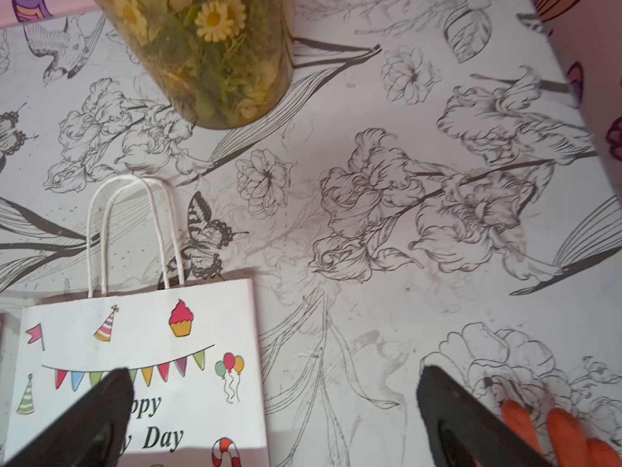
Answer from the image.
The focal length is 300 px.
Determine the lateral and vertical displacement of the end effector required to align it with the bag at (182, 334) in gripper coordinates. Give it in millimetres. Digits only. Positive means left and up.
(80, -109)
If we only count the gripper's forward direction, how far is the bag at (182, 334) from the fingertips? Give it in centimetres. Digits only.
12.2
